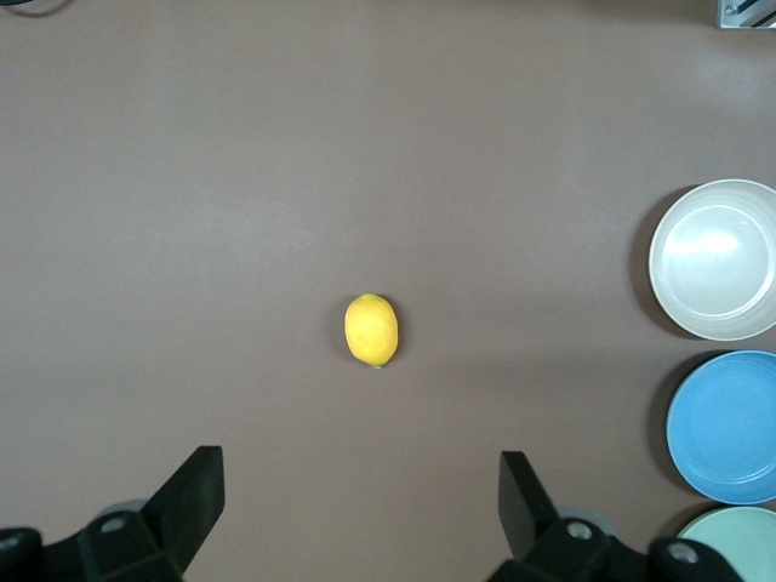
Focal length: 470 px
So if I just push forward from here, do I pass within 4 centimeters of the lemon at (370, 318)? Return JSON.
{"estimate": true}
